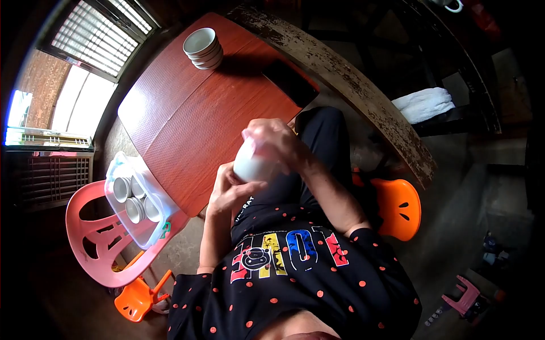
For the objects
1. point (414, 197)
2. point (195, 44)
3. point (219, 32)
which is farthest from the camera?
point (414, 197)

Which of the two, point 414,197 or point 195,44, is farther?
point 414,197

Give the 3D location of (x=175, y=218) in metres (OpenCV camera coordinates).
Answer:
(-0.375, 0.193, 0.578)

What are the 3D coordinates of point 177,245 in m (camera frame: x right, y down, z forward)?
(-0.715, 0.575, 1.085)

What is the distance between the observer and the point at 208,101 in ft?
1.61

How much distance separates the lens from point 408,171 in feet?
1.80

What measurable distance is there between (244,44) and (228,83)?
163 millimetres

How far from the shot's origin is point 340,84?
0.50 m

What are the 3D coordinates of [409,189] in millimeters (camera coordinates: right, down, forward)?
(548, 81, 536)

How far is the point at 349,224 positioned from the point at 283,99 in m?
0.38

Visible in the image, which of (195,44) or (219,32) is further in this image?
(219,32)

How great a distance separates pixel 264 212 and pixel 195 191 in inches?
8.79

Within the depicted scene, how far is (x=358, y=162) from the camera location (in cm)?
106.9

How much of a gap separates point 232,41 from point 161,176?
522mm

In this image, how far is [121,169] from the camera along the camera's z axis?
500 millimetres

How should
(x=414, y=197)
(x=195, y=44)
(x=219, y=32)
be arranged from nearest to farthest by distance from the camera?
(x=195, y=44)
(x=219, y=32)
(x=414, y=197)

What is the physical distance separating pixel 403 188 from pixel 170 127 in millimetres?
904

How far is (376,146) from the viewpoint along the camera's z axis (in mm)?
1025

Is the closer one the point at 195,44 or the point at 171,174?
the point at 195,44

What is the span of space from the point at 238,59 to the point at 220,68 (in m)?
0.07

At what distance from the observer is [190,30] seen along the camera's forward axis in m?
0.47

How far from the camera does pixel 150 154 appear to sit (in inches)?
19.94

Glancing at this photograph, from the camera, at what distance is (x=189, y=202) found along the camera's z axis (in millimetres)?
504
